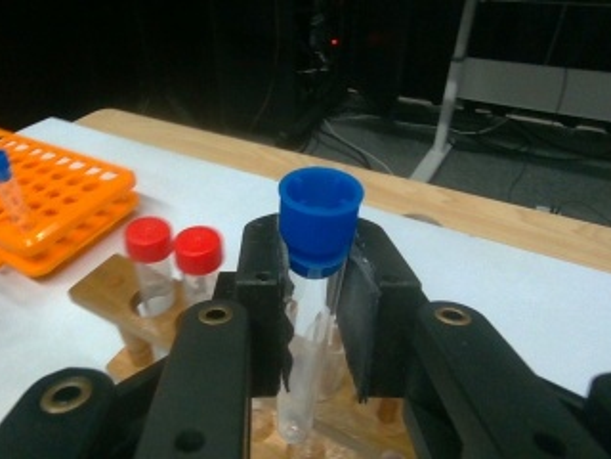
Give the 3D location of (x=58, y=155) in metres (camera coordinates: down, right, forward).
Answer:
(-0.075, -0.253, 0.402)

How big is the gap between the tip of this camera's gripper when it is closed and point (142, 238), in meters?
0.091

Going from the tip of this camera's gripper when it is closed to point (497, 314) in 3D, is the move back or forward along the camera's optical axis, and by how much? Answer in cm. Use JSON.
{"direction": "forward", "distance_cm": 19.9}

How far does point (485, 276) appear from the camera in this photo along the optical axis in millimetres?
343

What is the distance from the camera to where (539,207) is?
1481 mm

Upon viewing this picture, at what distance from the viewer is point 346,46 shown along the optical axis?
80.15 inches

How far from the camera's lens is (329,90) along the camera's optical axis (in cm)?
202.6

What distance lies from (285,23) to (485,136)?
101.3cm

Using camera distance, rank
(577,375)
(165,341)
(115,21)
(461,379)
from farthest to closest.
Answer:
(115,21) > (577,375) > (165,341) > (461,379)

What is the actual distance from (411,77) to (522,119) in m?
0.545

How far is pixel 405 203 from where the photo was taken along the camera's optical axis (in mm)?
455

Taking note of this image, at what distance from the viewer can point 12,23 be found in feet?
3.743

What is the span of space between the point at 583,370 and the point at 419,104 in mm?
2087

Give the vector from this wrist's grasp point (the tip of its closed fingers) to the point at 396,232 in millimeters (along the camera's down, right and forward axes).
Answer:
(-4, 82, 272)

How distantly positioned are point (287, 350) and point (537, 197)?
1656 millimetres

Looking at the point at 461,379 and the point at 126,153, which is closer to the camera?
the point at 461,379

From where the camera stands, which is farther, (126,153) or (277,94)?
(277,94)

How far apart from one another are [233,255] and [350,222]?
0.296 metres

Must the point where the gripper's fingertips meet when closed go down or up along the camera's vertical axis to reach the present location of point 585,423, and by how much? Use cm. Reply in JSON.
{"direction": "down", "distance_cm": 2.0}

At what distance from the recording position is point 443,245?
37.1 centimetres

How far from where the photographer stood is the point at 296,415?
12.3 centimetres

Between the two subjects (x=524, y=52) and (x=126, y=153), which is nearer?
(x=126, y=153)

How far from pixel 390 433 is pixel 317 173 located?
4.75 inches

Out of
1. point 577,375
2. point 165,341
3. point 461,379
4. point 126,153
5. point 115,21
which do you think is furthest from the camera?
point 115,21

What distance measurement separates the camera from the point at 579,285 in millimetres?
335

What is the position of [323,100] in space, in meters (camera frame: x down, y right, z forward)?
(-0.610, 0.082, 1.979)

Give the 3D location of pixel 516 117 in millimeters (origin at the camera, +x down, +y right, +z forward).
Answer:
(-514, 965, 1995)
